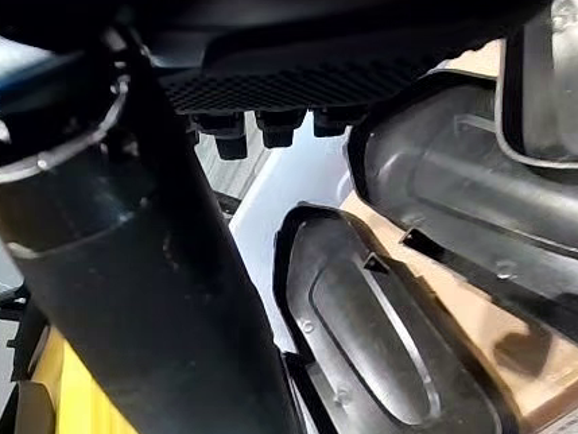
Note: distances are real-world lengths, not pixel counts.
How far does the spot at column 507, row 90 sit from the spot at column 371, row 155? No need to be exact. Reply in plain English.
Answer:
Taking depth into account, the spot at column 371, row 155 and the spot at column 507, row 90 are 155 mm apart.
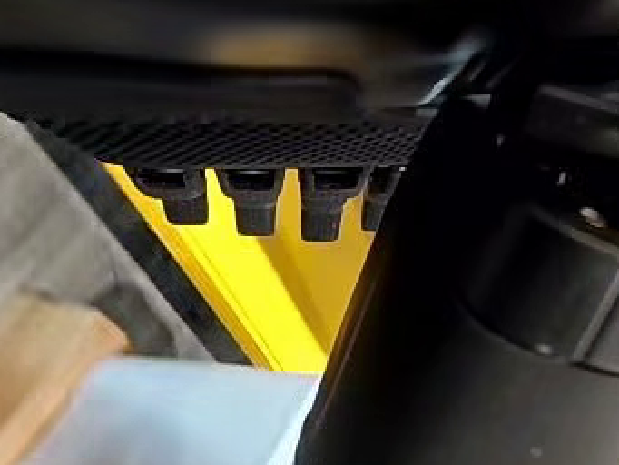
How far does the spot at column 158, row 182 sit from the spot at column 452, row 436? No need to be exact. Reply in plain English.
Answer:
Taking depth into account, the spot at column 452, row 436 and the spot at column 158, row 182 are 102 mm apart.
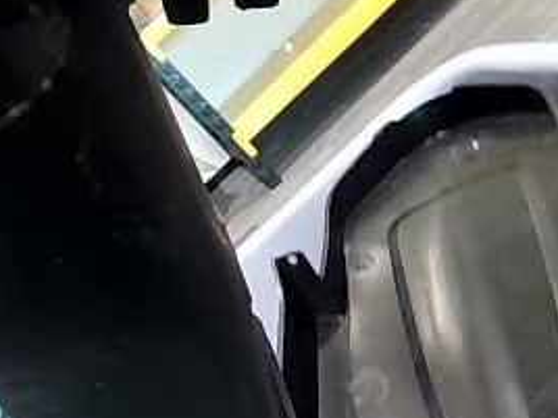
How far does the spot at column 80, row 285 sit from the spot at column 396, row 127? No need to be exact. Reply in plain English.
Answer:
Taking depth into account, the spot at column 396, row 127 and the spot at column 80, row 285 are 306 mm apart.
